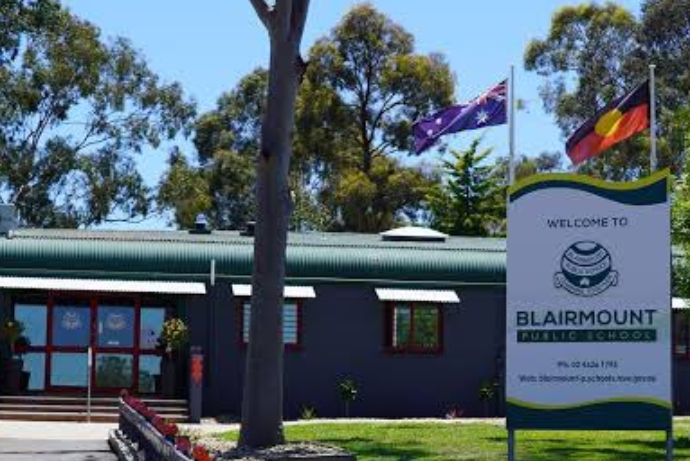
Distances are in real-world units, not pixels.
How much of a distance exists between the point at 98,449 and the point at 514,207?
980 centimetres

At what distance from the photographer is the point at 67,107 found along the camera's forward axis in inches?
2005

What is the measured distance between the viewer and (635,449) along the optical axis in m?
19.7

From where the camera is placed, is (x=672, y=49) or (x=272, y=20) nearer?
(x=272, y=20)

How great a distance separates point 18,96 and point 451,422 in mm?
27419

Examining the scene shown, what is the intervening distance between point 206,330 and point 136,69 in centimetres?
2530

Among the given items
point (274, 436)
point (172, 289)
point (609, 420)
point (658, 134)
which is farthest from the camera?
point (658, 134)

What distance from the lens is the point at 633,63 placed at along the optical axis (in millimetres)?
54711

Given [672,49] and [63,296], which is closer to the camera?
[63,296]

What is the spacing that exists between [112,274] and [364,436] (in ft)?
28.2

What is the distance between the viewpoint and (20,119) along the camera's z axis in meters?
49.9

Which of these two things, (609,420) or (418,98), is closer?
(609,420)

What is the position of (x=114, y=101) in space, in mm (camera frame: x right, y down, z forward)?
(-8537, -4767, 51469)

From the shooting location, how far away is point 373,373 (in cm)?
2920

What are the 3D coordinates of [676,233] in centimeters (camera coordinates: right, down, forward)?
(517, 4, 2169)

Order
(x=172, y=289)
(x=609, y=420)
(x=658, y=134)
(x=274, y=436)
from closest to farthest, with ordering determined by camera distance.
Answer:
1. (x=609, y=420)
2. (x=274, y=436)
3. (x=172, y=289)
4. (x=658, y=134)

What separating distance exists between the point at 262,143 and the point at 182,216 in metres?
34.5

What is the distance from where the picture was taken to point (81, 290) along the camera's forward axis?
28.6 meters

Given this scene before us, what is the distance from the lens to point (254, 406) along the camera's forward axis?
18.8m

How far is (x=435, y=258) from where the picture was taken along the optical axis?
29736 mm

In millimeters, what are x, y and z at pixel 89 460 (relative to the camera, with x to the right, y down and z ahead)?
(-3596, 3229, 19483)

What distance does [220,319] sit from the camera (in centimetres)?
2889

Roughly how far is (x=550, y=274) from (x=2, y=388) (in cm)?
1739
